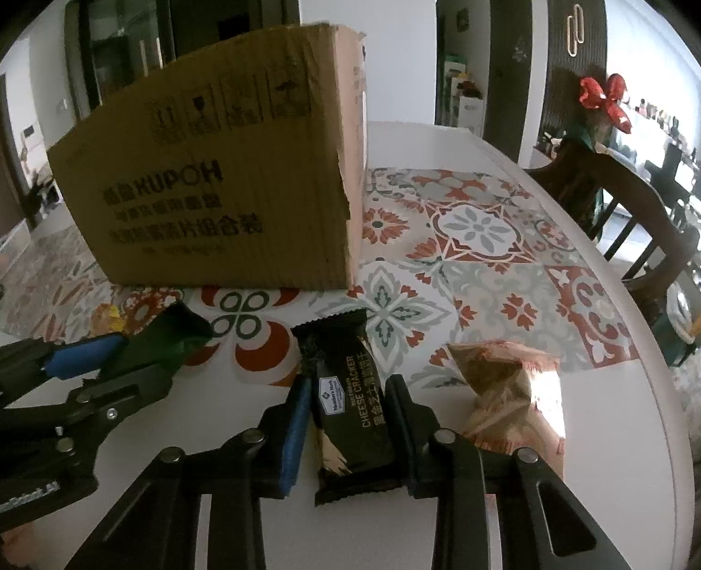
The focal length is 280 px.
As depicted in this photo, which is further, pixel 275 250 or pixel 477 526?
pixel 275 250

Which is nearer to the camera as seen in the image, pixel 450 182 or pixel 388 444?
pixel 388 444

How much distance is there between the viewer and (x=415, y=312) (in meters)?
0.167

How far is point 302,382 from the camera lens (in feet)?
0.355

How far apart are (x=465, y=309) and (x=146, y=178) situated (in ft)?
0.684

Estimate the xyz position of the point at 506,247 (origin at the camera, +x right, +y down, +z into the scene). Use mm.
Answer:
(131, -33, 212)

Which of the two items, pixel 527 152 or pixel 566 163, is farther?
pixel 527 152

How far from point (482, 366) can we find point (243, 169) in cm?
13.8

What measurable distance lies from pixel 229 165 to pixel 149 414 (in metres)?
0.143

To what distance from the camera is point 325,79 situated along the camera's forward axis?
0.303 feet

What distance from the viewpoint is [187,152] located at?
0.116m

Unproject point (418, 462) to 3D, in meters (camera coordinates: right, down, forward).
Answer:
(0.019, 0.048, 0.065)

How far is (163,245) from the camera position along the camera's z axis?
0.161 m

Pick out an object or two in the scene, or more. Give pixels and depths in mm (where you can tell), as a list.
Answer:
- black cheese cracker packet (339, 339): 137 mm
- patterned tablecloth (478, 228): 233 mm
- crumpled tan packet (510, 394): 84 mm
- wooden chair (621, 196)
- box (224, 196): 134 mm

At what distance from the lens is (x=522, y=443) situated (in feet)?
0.242

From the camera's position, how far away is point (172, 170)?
12.2cm

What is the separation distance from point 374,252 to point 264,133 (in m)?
0.124

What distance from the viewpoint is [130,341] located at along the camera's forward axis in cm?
12.4
